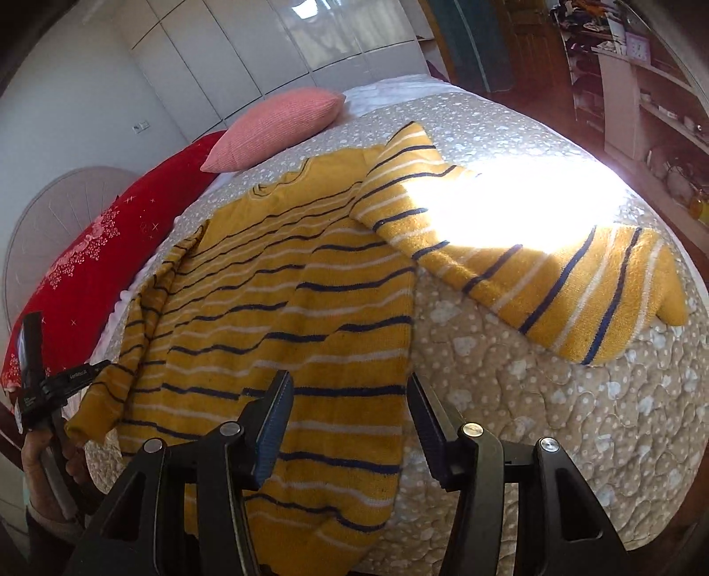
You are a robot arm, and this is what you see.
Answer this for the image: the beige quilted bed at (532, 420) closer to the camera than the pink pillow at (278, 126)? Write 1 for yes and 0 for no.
1
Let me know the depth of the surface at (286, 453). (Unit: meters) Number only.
0.147
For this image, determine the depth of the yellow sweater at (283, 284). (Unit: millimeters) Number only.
236
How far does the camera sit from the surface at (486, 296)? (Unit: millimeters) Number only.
150
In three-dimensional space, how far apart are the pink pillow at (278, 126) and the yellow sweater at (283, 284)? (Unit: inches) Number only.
21.7
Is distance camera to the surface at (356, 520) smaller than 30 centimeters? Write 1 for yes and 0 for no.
1
